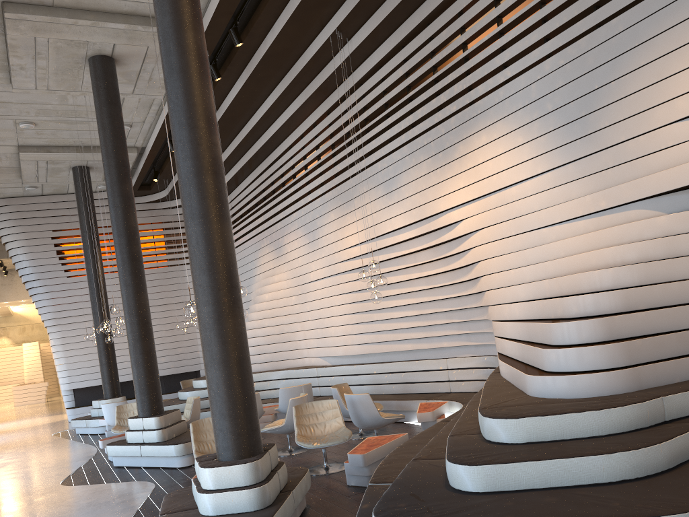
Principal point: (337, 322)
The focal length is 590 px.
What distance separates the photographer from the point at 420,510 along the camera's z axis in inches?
132

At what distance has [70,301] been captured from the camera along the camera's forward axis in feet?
53.0

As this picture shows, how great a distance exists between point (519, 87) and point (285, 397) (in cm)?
572

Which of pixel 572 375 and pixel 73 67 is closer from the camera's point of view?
pixel 572 375

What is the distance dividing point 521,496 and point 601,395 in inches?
46.3

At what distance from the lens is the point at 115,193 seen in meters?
8.60

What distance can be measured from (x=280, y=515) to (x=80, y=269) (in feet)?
49.6

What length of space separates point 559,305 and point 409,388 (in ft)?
15.9

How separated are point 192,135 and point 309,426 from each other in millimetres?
3747

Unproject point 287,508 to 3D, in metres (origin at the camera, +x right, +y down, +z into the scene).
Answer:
(-0.39, 1.46, 4.66)

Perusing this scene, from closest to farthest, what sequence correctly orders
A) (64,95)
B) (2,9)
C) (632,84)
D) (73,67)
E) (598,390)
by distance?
(598,390) < (632,84) < (2,9) < (73,67) < (64,95)

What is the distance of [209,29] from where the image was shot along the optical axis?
8.22 m

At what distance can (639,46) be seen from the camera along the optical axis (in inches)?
194

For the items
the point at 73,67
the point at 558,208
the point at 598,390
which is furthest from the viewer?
the point at 73,67

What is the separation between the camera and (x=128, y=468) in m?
8.69

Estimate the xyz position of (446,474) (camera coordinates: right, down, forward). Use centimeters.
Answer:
(73, 102, 398)

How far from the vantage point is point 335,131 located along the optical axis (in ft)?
32.8

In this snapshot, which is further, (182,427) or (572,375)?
(182,427)

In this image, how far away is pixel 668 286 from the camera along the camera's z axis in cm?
447

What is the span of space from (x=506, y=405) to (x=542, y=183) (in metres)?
2.83

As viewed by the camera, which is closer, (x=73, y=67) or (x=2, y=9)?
(x=2, y=9)

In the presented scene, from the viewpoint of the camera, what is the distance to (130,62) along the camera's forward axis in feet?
29.4

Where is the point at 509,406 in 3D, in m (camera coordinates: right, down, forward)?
(1.21, 0.59, 4.19)
